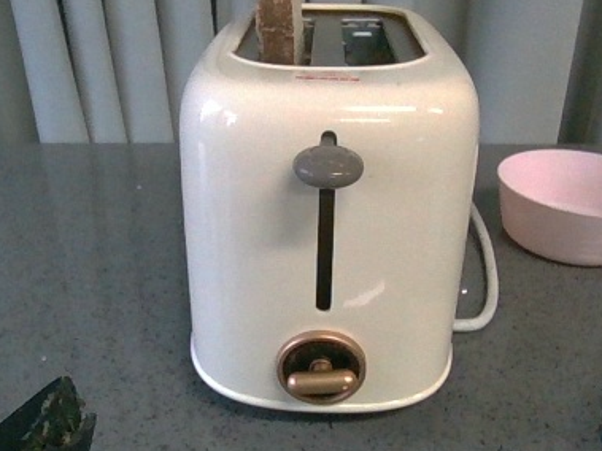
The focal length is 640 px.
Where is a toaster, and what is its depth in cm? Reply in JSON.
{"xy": [328, 169], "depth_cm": 20.5}
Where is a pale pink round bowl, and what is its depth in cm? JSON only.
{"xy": [578, 224], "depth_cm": 40.3}
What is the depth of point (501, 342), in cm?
35.7
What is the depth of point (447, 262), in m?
0.260
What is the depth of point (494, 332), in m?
0.364
